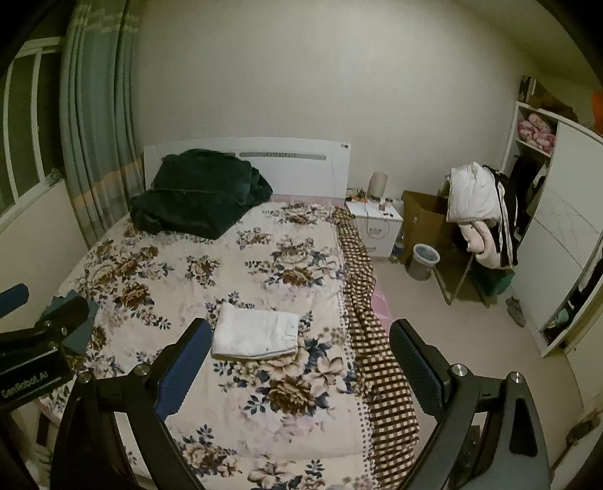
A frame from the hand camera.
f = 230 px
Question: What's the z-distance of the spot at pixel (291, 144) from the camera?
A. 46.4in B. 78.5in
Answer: B. 78.5in

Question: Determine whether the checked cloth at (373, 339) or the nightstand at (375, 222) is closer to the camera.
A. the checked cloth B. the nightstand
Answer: A. the checked cloth

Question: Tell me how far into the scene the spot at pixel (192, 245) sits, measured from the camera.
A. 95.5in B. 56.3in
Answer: B. 56.3in

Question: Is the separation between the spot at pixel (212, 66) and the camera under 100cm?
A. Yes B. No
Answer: B. No

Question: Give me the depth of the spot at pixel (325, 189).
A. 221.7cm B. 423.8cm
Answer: A. 221.7cm

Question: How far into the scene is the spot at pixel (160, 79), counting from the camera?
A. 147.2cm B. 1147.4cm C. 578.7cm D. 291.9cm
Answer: A. 147.2cm

